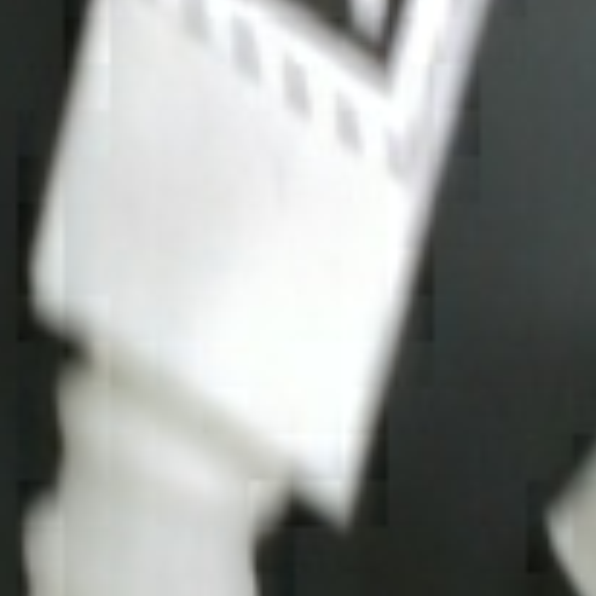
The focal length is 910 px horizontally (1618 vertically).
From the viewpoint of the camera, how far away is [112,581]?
87 mm

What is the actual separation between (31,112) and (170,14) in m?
0.035

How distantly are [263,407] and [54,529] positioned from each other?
24 millimetres

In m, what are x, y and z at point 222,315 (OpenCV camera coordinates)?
(-0.007, 0.001, 0.080)

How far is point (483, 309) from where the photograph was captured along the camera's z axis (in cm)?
11.2

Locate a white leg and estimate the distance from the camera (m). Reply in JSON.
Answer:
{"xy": [240, 216], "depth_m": 0.080}

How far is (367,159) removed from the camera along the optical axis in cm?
8.0

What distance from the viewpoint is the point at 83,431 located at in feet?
0.283

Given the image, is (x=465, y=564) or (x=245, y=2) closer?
(x=245, y=2)

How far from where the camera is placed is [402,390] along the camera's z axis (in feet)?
0.368

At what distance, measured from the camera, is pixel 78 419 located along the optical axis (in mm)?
87

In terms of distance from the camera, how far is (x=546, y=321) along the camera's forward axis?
0.113 metres

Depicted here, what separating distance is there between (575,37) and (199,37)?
52 mm

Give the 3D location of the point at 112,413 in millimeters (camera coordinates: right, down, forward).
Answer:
(-17, 6, 84)

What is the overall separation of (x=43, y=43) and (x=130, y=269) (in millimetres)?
35

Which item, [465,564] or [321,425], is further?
[465,564]

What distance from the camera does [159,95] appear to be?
0.079 m
